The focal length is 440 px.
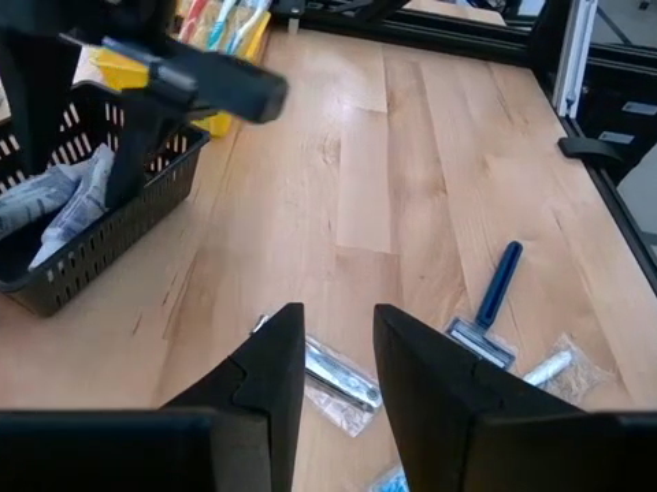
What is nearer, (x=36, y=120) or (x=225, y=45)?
(x=36, y=120)

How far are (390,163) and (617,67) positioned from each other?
1.268ft

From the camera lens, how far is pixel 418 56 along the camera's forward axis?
0.550 m

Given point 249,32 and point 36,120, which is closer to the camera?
point 36,120

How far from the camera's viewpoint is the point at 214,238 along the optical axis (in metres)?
0.300

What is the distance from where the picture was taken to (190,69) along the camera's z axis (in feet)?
0.621

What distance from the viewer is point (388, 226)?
339 millimetres

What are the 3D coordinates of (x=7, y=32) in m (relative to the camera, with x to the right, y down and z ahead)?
(-0.145, -0.097, 0.191)

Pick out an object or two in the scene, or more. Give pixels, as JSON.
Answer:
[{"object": "black slatted plastic bin", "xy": [51, 219]}]

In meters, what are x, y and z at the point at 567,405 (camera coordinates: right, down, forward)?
(0.033, 0.022, 0.063)

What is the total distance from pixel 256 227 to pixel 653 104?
0.580 metres

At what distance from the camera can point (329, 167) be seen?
374 mm

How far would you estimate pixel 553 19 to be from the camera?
21.24 inches

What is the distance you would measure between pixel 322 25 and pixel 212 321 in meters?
0.435

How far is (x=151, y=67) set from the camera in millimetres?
197

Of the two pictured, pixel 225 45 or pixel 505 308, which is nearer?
pixel 505 308

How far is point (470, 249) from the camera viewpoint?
0.337 metres

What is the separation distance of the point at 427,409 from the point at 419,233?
10.77 inches
